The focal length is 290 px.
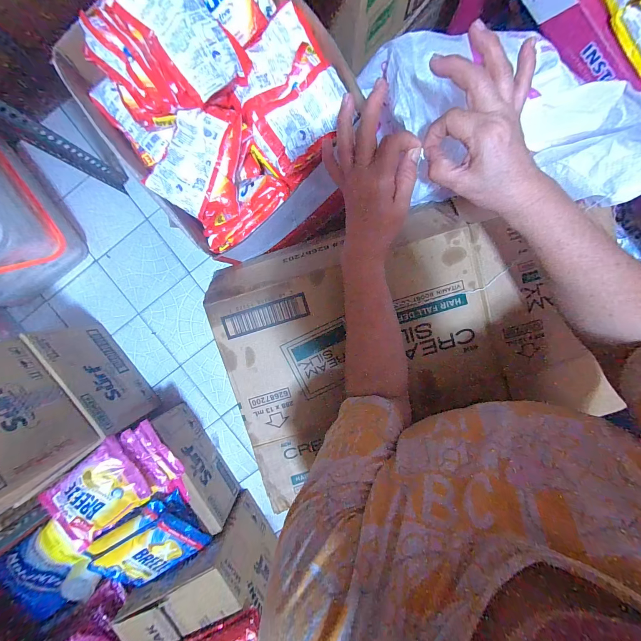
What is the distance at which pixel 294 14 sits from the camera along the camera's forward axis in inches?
14.44

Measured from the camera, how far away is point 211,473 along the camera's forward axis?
830 millimetres

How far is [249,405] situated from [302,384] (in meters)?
0.084

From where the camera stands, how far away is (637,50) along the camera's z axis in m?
0.355

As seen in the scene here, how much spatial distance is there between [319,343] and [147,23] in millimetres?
413

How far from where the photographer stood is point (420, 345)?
425 mm

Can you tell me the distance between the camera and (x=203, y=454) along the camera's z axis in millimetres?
841

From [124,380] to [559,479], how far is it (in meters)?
0.962

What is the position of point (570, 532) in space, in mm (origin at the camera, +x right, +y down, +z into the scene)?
(161, 136, 188)

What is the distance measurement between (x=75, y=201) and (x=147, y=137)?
668 mm

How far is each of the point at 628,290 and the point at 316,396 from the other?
35.7cm

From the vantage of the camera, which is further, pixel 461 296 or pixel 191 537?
pixel 191 537

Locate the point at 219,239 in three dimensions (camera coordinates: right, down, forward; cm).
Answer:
(-13.8, -11.1, 40.0)

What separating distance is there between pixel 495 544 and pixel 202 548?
0.796 m

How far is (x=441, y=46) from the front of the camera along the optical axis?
34.3 cm

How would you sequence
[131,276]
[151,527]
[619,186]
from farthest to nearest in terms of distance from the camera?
1. [131,276]
2. [151,527]
3. [619,186]

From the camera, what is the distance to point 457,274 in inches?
16.29

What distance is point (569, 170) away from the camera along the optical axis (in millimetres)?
381

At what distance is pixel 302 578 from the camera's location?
19.4 centimetres

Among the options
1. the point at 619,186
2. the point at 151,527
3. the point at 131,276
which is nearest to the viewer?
the point at 619,186

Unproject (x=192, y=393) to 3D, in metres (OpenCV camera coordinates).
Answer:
(-0.396, 0.226, 0.905)

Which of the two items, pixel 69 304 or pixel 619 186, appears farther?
pixel 69 304

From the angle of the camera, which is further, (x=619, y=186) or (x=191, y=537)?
(x=191, y=537)
